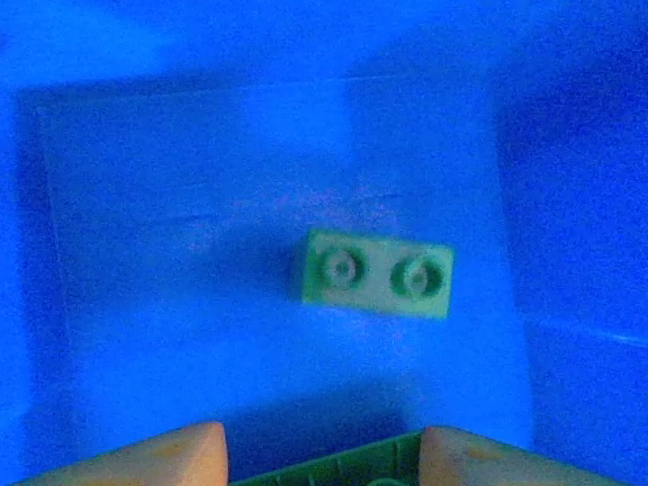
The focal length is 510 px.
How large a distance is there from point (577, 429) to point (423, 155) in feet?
0.28

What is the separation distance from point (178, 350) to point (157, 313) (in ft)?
0.04

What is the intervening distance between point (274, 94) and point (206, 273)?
0.05m

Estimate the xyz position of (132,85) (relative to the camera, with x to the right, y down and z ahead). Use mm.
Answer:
(-48, -39, 129)

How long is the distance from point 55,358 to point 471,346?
112mm

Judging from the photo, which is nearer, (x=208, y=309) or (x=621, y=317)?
(x=621, y=317)

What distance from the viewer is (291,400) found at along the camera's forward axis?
0.455 ft

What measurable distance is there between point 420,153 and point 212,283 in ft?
0.22

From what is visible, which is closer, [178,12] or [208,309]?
[178,12]

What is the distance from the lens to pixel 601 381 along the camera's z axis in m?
0.12

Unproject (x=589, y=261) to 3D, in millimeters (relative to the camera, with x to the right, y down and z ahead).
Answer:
(63, 4, 121)

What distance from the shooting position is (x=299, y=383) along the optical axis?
13.9cm

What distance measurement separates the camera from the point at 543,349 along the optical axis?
0.14 metres

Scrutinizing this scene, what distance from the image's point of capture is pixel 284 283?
5.47 inches

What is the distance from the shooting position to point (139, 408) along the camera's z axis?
0.13 metres

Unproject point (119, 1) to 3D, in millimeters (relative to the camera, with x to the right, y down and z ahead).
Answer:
(-37, -44, 94)

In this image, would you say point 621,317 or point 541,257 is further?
point 541,257

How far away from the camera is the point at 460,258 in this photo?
14.7cm

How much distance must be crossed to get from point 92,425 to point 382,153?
10.7 cm

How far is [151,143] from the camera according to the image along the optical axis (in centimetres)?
13.5

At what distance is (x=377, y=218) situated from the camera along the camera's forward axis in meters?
0.14
